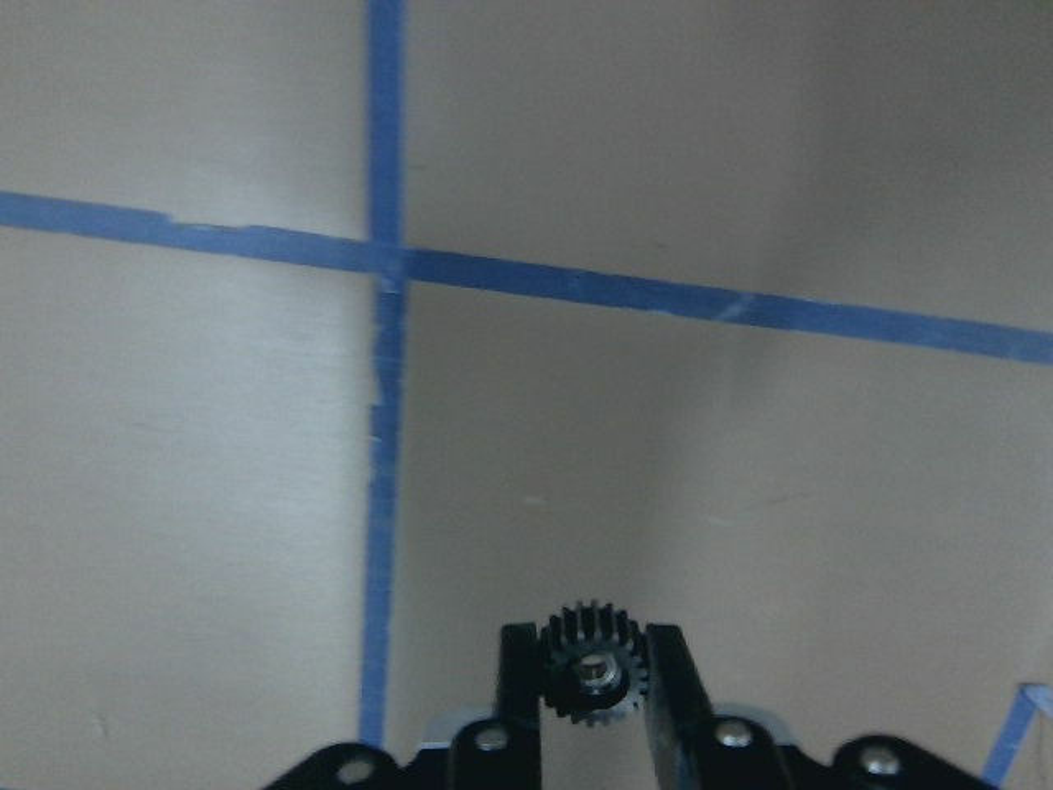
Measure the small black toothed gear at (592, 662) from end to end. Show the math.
Actual size ~ 1.9 cm
Edges: (544, 667), (645, 658)
Size in the image = sqrt((645 - 544)**2 + (667 - 658)**2) = 101 px
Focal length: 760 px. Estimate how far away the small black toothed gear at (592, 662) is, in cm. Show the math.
Distance = focal length * actual size / size in the image = 760 * 1.9 / 101 = 14.3 cm
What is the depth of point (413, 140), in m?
0.214
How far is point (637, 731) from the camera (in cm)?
11.5
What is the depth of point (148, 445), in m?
0.249
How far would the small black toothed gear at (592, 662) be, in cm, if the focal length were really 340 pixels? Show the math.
Distance = focal length * actual size / size in the image = 340 * 1.9 / 101 = 6.4 cm
